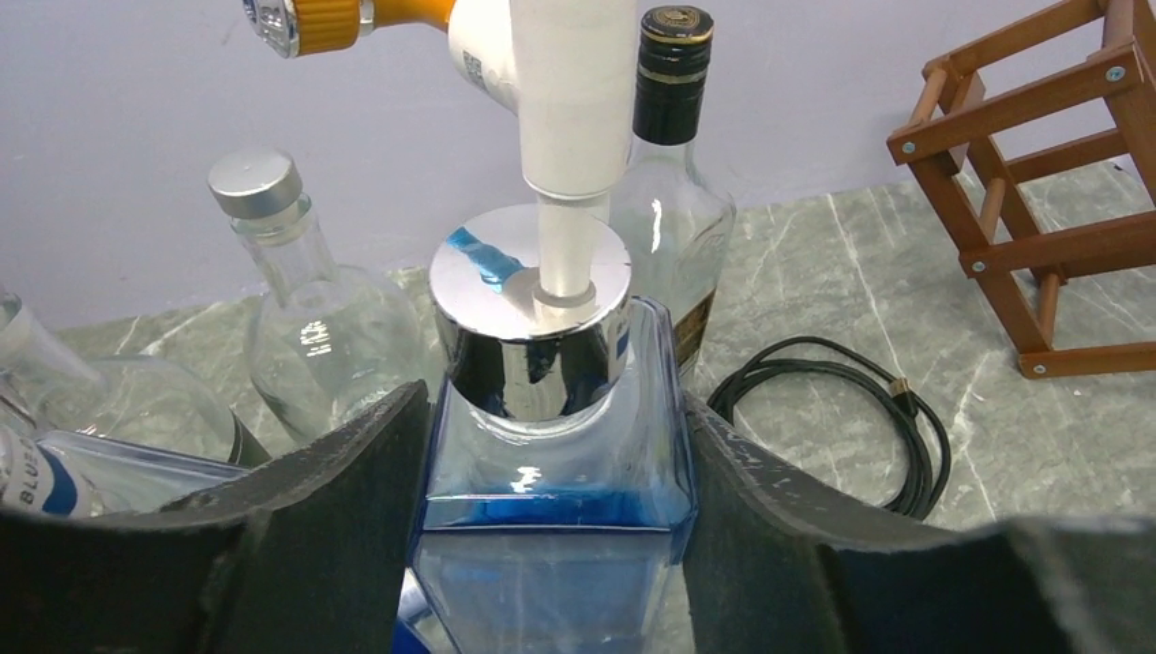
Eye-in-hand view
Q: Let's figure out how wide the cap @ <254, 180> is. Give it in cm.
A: ~3.1 cm
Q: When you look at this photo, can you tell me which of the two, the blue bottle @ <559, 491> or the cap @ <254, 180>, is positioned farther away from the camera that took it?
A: the cap
